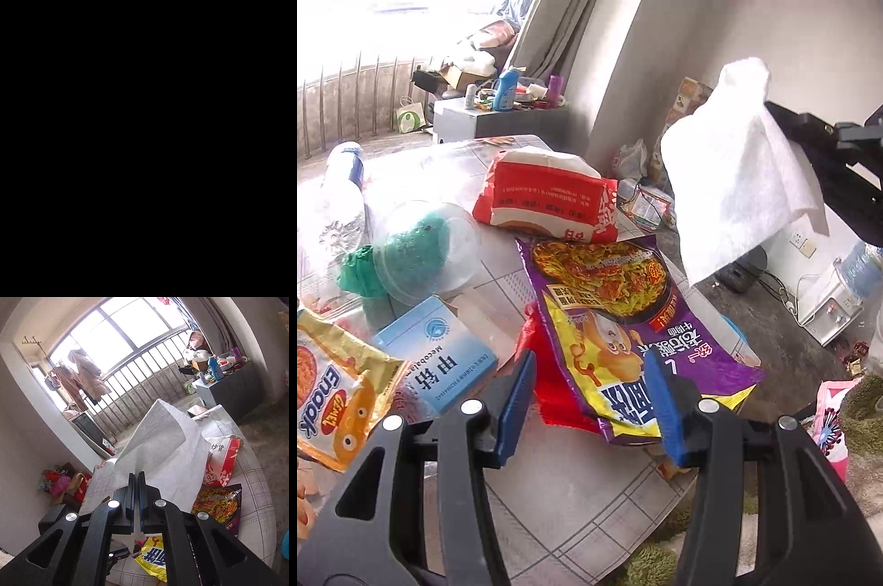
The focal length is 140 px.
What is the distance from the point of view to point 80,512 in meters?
0.484

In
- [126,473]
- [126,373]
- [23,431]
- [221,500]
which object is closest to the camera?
[126,473]

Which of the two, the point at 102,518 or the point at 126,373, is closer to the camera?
the point at 102,518

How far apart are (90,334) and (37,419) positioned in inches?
76.16

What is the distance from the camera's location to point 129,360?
2020 millimetres

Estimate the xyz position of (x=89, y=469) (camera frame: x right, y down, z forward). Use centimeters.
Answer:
(-61.3, 30.8, 140.9)

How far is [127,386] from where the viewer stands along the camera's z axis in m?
2.284

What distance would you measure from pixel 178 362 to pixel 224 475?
2274 mm

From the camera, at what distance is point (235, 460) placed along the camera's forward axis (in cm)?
27.3

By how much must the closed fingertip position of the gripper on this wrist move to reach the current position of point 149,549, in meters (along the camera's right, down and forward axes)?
(0.021, 0.171, 0.075)

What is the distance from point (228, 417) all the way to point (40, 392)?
1718 mm

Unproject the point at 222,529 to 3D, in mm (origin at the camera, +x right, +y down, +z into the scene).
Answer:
(43, 46, 53)

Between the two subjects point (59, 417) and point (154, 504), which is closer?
point (154, 504)

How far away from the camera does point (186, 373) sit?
5.457 ft

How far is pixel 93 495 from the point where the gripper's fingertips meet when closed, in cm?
49.6

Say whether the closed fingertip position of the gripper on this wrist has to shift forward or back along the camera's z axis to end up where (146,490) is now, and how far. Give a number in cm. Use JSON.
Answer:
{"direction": "back", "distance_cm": 3.8}

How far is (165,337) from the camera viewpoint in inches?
69.35

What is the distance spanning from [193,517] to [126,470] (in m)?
0.066

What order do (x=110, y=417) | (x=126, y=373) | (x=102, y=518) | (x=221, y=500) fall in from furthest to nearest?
1. (x=110, y=417)
2. (x=126, y=373)
3. (x=221, y=500)
4. (x=102, y=518)

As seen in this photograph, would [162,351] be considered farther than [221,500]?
Yes

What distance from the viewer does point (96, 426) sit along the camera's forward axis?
6.515ft

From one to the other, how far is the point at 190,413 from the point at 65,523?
1345 mm

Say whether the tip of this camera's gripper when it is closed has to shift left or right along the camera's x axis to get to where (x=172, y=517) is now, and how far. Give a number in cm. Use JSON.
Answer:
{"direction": "right", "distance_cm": 2.3}

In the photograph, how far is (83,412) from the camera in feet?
6.194

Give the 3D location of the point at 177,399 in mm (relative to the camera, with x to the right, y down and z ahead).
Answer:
(601, -767, 2348)

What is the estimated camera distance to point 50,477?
1.211 meters

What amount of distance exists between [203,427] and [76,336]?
112.62 inches
